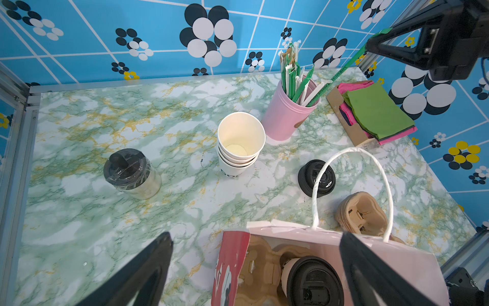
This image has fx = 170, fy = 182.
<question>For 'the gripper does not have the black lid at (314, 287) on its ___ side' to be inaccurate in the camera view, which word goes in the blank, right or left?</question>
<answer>right</answer>
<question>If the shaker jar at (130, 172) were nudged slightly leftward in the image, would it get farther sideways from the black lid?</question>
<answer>yes</answer>
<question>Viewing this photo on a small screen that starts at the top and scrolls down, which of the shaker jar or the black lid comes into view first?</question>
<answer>the shaker jar</answer>
